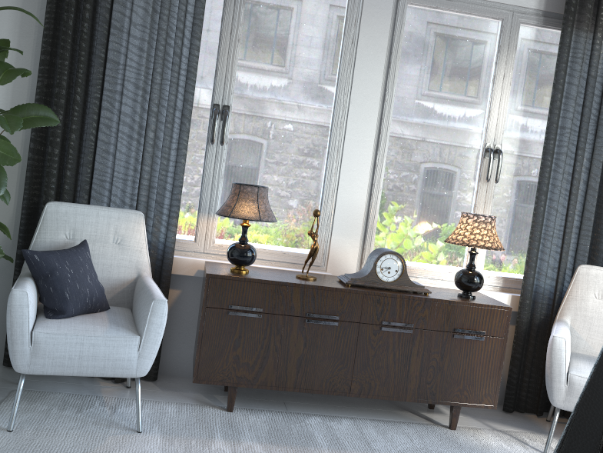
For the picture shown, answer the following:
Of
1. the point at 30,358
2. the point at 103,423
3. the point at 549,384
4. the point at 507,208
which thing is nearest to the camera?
the point at 30,358

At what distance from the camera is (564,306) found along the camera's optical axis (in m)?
3.48

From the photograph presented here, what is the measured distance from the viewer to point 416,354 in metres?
3.08

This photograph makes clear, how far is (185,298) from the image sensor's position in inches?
134

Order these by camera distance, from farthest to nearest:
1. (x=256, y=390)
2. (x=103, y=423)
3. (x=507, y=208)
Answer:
(x=507, y=208), (x=256, y=390), (x=103, y=423)

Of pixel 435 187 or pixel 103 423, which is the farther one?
pixel 435 187

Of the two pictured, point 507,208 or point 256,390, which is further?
point 507,208

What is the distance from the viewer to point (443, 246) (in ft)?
11.8

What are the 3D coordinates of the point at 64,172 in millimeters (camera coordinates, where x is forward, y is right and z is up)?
(3105, -1088, 247)

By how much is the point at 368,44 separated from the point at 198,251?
1339mm

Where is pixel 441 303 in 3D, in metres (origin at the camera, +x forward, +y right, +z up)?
(3.08, 0.63, -0.34)

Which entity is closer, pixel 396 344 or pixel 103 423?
pixel 103 423

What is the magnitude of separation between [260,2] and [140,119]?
0.84 m

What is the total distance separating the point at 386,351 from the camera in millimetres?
3056

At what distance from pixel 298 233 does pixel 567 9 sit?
1.75m

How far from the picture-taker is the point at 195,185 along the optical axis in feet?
11.1

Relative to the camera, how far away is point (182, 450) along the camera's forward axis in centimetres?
253

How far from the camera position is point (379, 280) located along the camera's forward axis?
3.11m

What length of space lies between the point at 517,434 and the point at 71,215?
229 cm

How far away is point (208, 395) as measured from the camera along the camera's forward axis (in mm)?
3194

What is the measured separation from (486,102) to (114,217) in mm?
1974

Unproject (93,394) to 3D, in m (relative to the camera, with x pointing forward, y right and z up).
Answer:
(3.00, -0.92, -0.74)

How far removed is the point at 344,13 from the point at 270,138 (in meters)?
0.72
